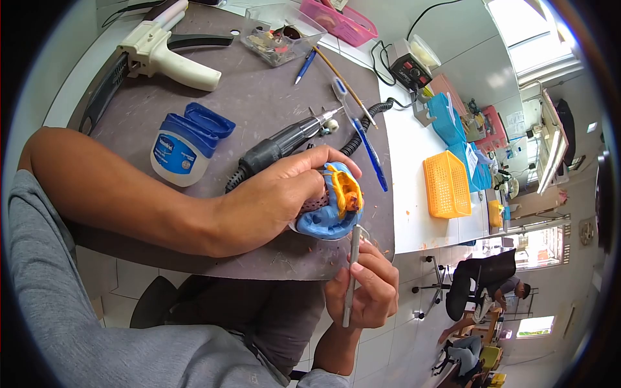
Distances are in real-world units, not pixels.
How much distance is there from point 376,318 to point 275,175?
16.0cm

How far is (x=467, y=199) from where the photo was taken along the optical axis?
14.28 inches

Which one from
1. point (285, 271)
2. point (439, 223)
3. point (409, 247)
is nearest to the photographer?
point (285, 271)

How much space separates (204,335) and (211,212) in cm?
22.2

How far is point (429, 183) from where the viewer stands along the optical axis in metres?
0.352

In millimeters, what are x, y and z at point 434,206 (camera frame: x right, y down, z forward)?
(251, 8, 339)

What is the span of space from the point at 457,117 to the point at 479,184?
231 millimetres

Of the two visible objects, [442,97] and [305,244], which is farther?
[442,97]

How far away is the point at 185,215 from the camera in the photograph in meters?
0.110

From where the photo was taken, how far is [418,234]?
0.323 meters

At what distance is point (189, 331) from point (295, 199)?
9.75 inches

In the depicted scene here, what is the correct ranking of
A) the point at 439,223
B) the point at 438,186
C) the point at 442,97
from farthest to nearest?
the point at 442,97 → the point at 439,223 → the point at 438,186

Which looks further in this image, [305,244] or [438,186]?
[438,186]

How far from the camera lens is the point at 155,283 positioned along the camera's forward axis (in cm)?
37.7

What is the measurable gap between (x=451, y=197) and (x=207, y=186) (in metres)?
0.392

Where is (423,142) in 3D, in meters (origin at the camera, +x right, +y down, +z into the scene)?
(0.276, -0.144, 0.402)

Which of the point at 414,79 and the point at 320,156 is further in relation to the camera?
the point at 414,79

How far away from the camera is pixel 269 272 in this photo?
0.189 m

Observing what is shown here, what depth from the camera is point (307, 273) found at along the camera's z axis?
20.8 centimetres

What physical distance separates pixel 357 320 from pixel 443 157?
0.340m

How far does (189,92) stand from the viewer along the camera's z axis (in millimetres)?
174

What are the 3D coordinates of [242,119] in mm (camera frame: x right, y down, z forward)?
(-73, -92, 202)

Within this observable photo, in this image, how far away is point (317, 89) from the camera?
26.3 centimetres
